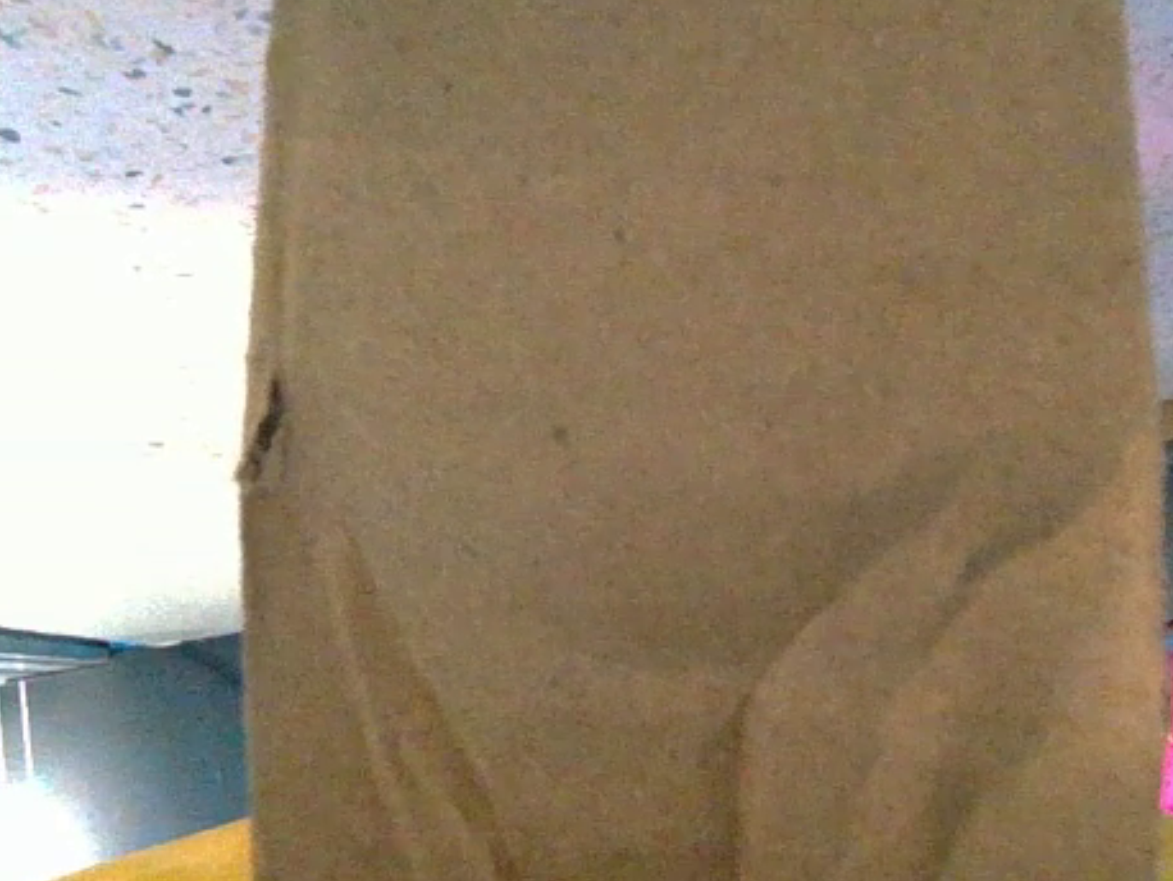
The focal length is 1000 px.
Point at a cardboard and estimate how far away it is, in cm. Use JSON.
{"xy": [700, 485], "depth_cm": 5.7}
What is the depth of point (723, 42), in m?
0.06
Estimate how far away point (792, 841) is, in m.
0.06
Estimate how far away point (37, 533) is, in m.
0.30
